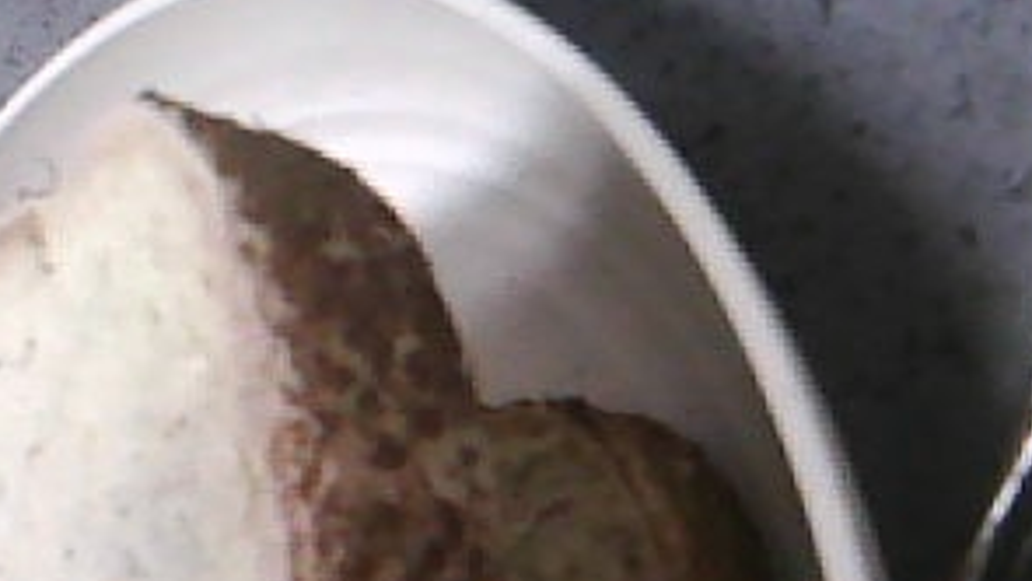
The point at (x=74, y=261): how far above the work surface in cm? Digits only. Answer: 6.4
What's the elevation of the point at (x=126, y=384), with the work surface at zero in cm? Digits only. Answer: 6.5
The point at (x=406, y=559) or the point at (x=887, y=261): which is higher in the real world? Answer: point at (x=406, y=559)
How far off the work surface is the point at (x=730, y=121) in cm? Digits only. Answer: 0.0
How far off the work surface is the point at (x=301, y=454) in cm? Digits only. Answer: 7.3
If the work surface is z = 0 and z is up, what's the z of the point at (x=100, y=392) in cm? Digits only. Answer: 6.4
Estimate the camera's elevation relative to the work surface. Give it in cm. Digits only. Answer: 14.1
